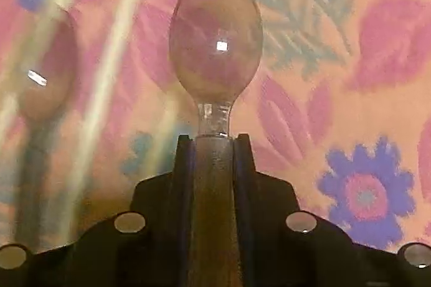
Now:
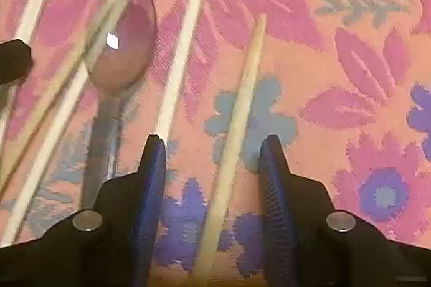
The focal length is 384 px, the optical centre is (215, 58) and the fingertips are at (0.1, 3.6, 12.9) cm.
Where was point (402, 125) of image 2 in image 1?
[311, 187]
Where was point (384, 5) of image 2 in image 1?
[318, 52]
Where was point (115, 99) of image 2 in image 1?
[40, 128]
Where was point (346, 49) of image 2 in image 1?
[268, 100]
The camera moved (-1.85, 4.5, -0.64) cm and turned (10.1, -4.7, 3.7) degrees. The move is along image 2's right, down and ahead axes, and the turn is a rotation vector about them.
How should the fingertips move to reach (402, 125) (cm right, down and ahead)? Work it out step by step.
Same point in image 1: (311, 187)
Lens distortion: noticeable, but triangulation still works here
With the camera's turn undone = (311, 187) rotated by (-10.1, 4.7, -3.7) degrees = (366, 264)
Disparity in y = 264 - 125 = 139 px
Pixels from centre = 264 - 58 = 206 px
Depth = (focal length * move down - pixels from centre * move ahead) / disparity = (384 * 4.5 - 206 * (-0.64)) / 139 = (1728 - (-131.84)) / 139 = 1859.84 / 139 = 13.4 cm
Right of the camera ≈ 7.2 cm
Down from the camera ≈ 2.6 cm
Offset = (right, down, depth) - fingertips = (7.2, 2.6, 13.4) - (0.1, 3.6, 12.9) = (7.1, -1.0, 0.5) cm
Would the fingertips close on that exact spot? no
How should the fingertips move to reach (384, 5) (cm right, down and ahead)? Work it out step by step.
Same point in image 1: (318, 52)
Lens distortion: noticeable, but triangulation still works here
With the camera's turn undone = (318, 52) rotated by (-10.1, 4.7, -3.7) degrees = (356, 113)
Disparity in y = 113 - 5 = 108 px
Pixels from centre = 113 - 58 = 55 px
Depth = (focal length * move down - pixels from centre * move ahead) / disparity = (384 * 4.5 - 55 * (-0.64)) / 108 = (1728 - (-35.2)) / 108 = 1763.2 / 108 = 16.3 cm
Right of the camera ≈ 7.8 cm
Down from the camera ≈ -2.4 cm
Offset = (right, down, depth) - fingertips = (7.8, -2.4, 16.3) - (0.1, 3.6, 12.9) = (7.7, -6.0, 3.4) cm
Would the fingertips close on that exact spot? no
